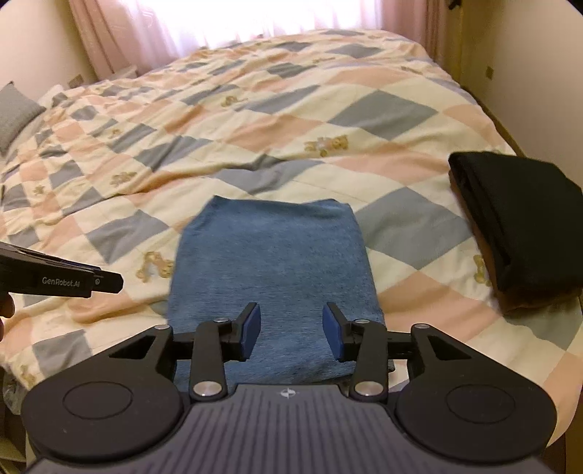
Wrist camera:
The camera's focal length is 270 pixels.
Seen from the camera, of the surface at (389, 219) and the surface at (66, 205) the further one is the surface at (66, 205).
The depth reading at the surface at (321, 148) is 479 millimeters.
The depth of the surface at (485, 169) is 291 millimeters.
